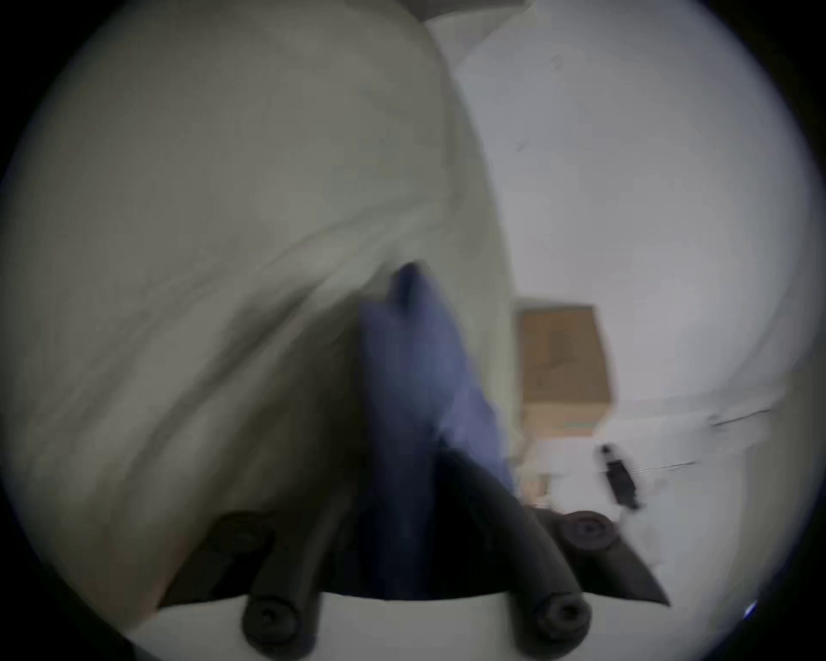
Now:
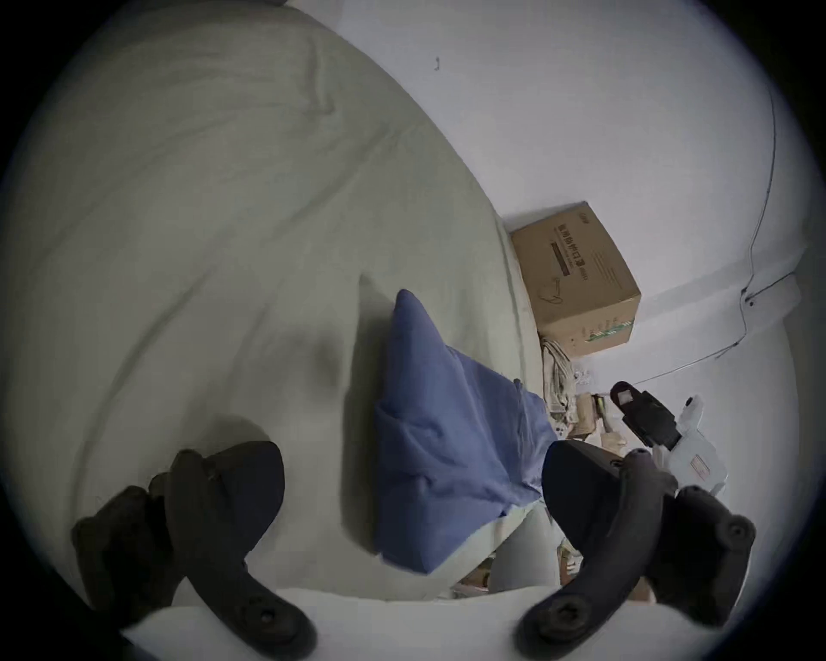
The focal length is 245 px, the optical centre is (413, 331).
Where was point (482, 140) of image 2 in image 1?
[528, 225]
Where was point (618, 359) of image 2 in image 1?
[580, 448]
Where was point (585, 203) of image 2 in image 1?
[592, 306]
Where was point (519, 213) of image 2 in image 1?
[533, 296]
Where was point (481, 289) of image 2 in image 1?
[498, 377]
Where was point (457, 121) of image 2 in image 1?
[515, 201]
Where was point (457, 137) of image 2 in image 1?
[509, 215]
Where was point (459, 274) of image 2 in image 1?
[492, 366]
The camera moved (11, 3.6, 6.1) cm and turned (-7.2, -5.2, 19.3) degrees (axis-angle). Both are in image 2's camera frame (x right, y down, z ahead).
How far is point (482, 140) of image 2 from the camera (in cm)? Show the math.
Same point in image 1: (528, 225)
Lens distortion: too large to triangulate
Depth by eye ~ 77.2 cm
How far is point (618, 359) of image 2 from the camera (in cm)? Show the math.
Same point in image 1: (580, 448)
Lens distortion: too large to triangulate
Depth by eye ~ 207.0 cm
